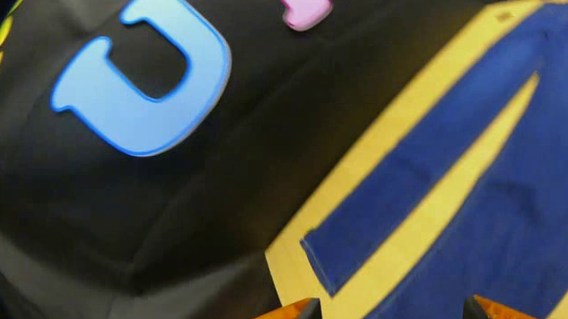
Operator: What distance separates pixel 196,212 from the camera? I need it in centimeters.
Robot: The camera is 58.4 cm from pixel 196,212.
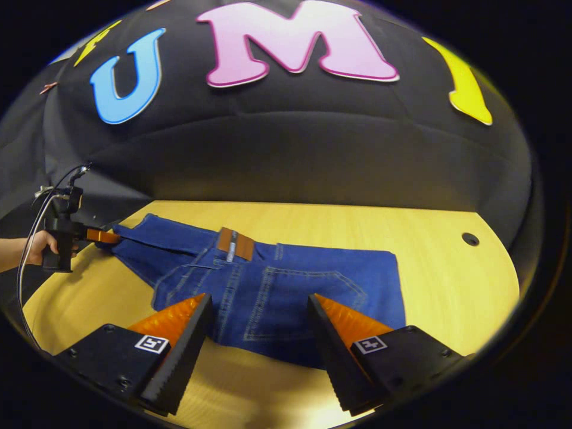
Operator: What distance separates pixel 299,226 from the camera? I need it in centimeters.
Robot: The camera is 44.8 cm from pixel 299,226.
